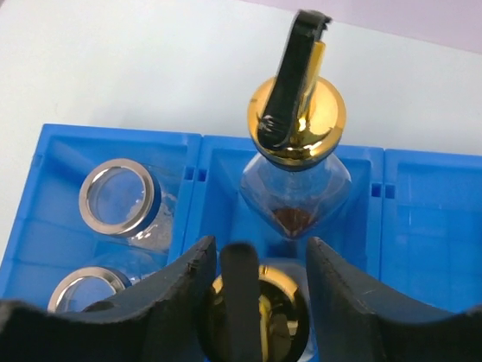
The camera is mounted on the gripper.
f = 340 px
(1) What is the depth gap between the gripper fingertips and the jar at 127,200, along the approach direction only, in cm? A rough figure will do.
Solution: In the pointing direction, the distance still to close between the jaws and the jar at 127,200 is 10 cm.
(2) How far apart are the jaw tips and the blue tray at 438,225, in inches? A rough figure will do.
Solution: The blue tray at 438,225 lies roughly 11 in from the fingertips.
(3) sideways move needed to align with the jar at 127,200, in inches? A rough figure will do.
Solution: Taken left-right from the claw, the jar at 127,200 is located 5 in to the left.
